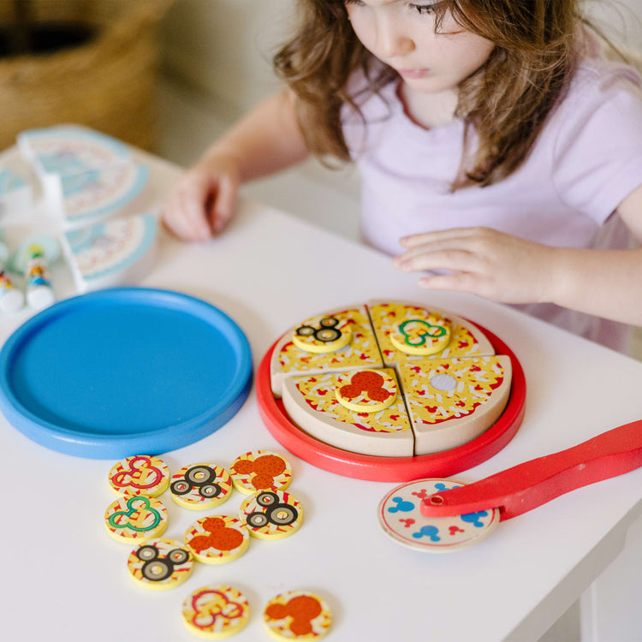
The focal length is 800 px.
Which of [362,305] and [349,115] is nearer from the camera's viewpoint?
[362,305]

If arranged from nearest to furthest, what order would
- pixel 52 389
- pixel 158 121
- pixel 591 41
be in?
1. pixel 52 389
2. pixel 591 41
3. pixel 158 121

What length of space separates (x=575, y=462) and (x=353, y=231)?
111cm

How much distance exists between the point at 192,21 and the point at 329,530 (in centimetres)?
157

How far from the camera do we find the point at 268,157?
1.01 m

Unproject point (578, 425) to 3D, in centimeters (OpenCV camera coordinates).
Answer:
(20, 8, 61)

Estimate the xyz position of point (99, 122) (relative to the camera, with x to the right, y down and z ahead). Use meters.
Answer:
(-0.43, -0.38, 1.55)

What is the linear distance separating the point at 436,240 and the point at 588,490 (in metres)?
0.24

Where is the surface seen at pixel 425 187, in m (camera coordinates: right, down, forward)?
(0.12, -0.15, 0.89)

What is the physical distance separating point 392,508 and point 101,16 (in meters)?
1.49

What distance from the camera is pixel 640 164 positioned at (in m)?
0.72

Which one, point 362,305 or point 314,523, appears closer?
point 314,523

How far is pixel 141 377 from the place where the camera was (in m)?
0.66

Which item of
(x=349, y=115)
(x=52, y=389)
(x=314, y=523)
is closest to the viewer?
(x=314, y=523)

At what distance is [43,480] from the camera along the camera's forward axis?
0.58 metres

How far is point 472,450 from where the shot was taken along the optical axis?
22.4 inches

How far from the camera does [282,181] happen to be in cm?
175

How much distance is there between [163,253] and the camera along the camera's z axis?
0.83 metres

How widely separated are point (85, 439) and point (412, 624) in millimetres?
270

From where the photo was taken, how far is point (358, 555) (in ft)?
1.69

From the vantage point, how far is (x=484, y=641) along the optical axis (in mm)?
464

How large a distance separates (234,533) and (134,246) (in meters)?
0.37

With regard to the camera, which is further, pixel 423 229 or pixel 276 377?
pixel 423 229
